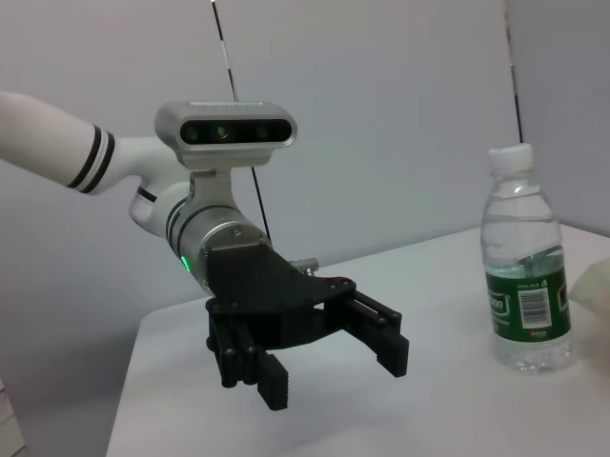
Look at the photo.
the bottle at (526,276) z distance from camera ... 43.9 cm
the bottle at (526,276) longest dimension ... 17.9 cm
